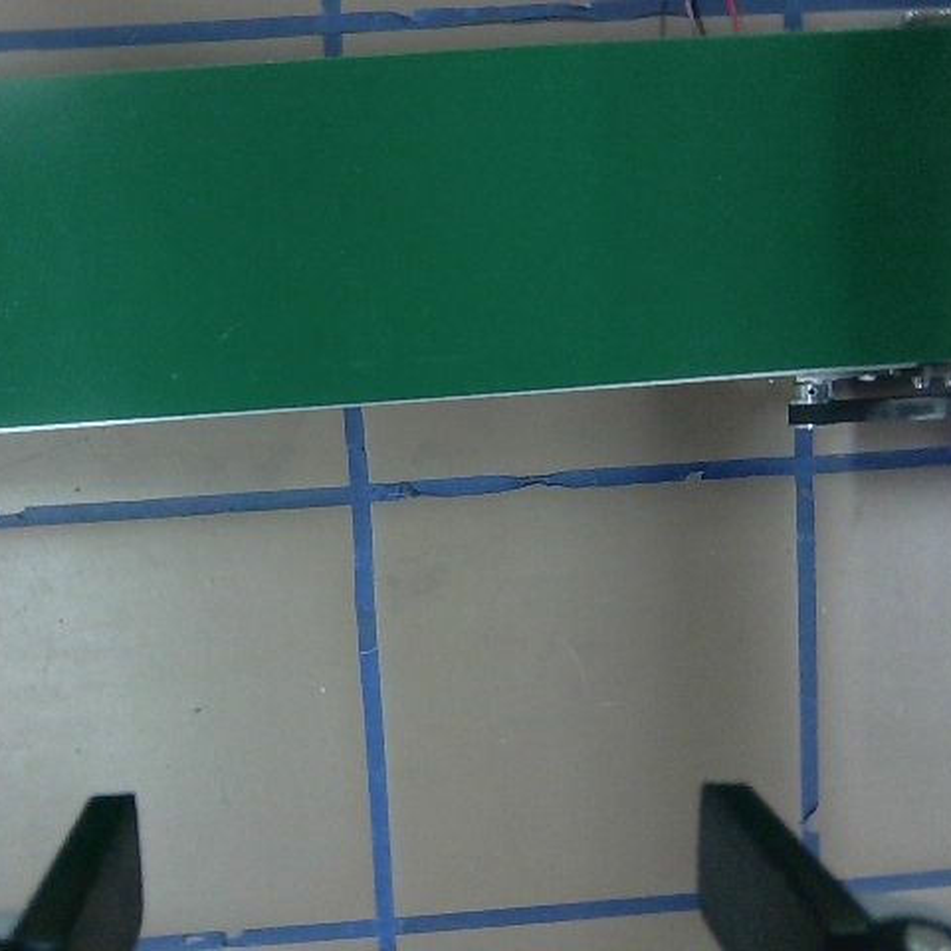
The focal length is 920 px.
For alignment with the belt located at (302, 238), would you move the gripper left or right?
left
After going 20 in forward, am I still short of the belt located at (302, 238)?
no
